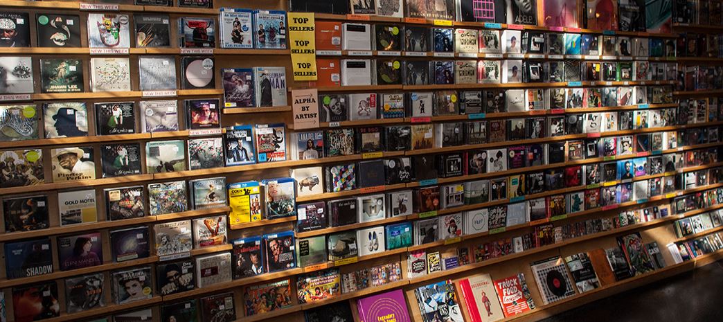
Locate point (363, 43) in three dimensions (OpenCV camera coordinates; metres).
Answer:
(0.01, -0.86, 4.01)

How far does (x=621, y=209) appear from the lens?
5.71 m

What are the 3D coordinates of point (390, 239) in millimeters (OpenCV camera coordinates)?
(223, 613, 4242)

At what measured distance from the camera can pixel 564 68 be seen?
201 inches

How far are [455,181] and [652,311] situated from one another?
2.29m

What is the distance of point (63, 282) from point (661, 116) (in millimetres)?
5724

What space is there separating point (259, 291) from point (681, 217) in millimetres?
4868

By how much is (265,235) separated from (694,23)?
522cm

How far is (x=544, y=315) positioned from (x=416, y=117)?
226 centimetres

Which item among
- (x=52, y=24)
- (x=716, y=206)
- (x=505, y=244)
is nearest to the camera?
(x=52, y=24)

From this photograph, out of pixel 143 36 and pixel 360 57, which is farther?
pixel 360 57

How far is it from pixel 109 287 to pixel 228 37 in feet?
5.70

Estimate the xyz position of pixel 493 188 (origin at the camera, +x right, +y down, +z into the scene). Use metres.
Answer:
(1.15, 0.24, 4.76)

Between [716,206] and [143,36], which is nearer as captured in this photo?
[143,36]

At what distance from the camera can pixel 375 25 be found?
405 centimetres

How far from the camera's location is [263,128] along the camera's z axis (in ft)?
12.2

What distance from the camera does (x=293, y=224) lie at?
3.93 metres

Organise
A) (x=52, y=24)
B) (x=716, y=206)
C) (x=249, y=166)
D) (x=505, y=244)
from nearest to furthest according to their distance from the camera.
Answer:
1. (x=52, y=24)
2. (x=249, y=166)
3. (x=505, y=244)
4. (x=716, y=206)

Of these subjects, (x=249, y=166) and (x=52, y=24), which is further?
(x=249, y=166)

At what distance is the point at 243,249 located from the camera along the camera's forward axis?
12.2 feet

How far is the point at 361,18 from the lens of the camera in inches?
156

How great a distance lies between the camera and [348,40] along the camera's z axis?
395 cm

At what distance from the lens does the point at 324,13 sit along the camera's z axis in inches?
151
